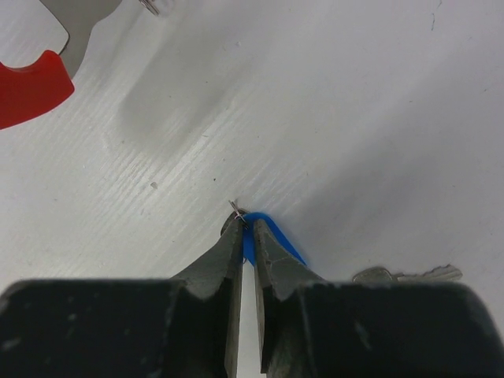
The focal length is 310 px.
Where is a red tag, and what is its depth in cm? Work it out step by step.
Pixel: (27, 90)
Edge pixels: (26, 66), (39, 115)
Span in the image = √((39 − 26)² + (115 − 66)²) = 51 px
Actual span ≈ 1.8 cm
Distance from the camera = focal length × actual span ÷ span in the image = 310 × 1.8 ÷ 51 = 10.9 cm
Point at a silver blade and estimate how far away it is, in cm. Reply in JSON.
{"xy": [409, 274], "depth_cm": 15.3}
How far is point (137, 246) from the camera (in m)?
0.162
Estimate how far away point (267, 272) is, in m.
0.084
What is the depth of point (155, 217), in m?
0.159
